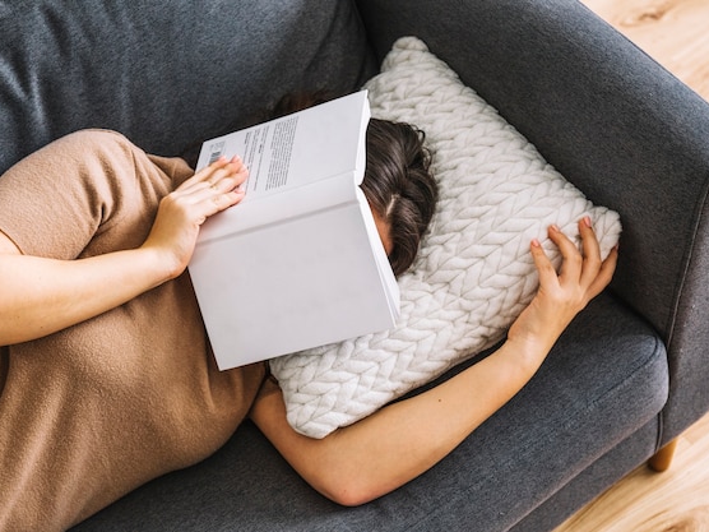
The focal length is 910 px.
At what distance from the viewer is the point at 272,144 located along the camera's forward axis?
3.93 ft

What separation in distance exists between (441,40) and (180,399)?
25.6 inches

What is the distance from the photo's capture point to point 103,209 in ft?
3.74

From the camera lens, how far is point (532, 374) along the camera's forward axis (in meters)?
1.16

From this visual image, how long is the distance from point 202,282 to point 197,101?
34 centimetres

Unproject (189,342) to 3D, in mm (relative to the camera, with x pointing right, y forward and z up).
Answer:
(-216, 1182, -100)

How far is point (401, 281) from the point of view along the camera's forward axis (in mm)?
1221

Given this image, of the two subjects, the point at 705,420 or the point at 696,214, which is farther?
the point at 705,420

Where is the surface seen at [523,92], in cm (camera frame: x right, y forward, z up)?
(23, 125, 24)

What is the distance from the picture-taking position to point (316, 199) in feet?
3.58

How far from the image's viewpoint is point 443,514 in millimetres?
1104

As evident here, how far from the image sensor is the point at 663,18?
81.9 inches

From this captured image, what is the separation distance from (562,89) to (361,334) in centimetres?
42

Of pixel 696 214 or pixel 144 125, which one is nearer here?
pixel 696 214

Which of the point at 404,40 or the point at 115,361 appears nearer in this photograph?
the point at 115,361

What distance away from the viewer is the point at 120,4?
1.24m

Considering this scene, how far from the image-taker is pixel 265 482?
117 centimetres

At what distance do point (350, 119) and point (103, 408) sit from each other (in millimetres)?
479

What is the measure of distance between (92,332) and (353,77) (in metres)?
0.64

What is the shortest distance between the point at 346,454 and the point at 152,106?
23.0 inches

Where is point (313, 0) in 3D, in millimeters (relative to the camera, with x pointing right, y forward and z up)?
(-64, 1391, 407)
